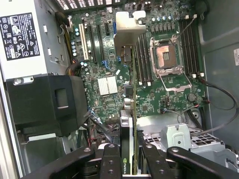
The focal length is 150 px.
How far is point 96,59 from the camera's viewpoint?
14.06 inches

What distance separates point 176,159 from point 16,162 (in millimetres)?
254

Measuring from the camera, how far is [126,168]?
0.131 meters

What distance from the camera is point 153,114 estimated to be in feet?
1.245

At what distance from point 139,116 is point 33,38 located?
10.92 inches

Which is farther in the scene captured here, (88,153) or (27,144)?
(27,144)

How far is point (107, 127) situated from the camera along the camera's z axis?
1.229 feet

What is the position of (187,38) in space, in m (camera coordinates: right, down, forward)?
(0.172, -0.133, 0.367)

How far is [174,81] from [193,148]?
0.162m

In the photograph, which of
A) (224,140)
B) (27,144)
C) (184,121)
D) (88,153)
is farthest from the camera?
(184,121)

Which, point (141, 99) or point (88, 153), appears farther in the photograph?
point (141, 99)

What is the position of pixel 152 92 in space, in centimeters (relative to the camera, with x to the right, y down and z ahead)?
(8.4, 0.2, 37.5)

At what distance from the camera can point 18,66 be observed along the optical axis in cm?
21.9

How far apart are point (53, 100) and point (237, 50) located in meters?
0.334

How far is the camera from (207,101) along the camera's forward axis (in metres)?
0.363

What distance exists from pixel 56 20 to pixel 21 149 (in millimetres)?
257

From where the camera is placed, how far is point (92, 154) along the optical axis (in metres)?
0.096

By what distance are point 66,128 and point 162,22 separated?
32.6 cm

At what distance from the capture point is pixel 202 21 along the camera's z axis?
0.355 m

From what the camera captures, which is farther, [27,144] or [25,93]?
[27,144]

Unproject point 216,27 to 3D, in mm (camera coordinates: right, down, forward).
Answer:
(210, -140, 315)

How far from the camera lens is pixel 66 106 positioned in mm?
241

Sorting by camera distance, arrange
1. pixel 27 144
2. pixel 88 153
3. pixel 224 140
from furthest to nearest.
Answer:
pixel 224 140 → pixel 27 144 → pixel 88 153
